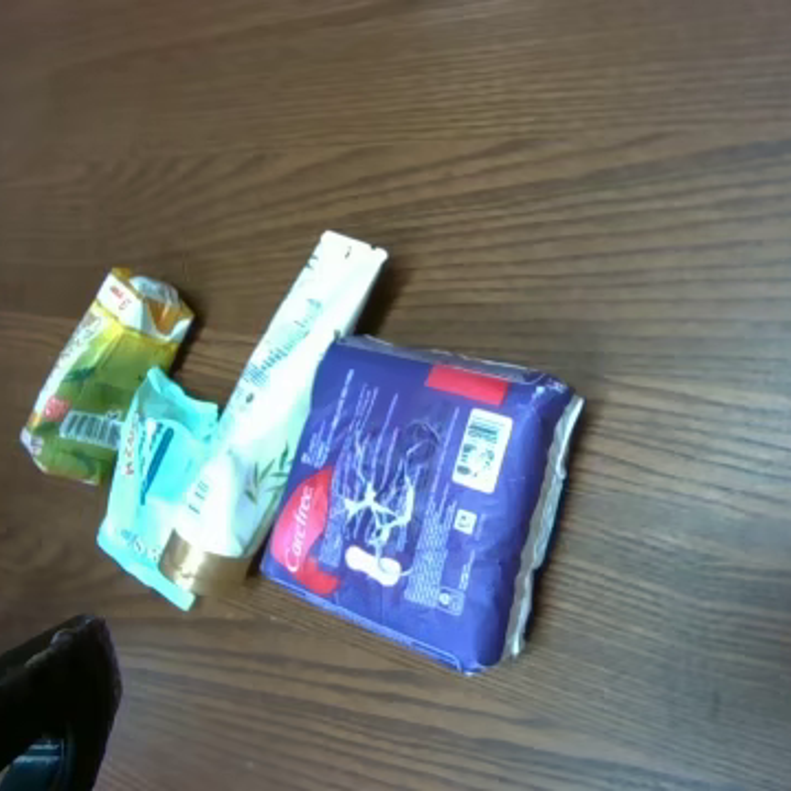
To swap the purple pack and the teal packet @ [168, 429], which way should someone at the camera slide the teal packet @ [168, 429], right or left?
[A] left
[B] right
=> B
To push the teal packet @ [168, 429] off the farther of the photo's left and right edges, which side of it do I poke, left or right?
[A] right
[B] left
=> B
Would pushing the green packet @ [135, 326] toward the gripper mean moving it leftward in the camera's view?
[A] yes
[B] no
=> B
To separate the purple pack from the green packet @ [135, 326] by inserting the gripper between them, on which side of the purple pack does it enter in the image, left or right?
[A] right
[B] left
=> B
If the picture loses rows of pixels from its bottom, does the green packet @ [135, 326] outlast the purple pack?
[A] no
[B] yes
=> B
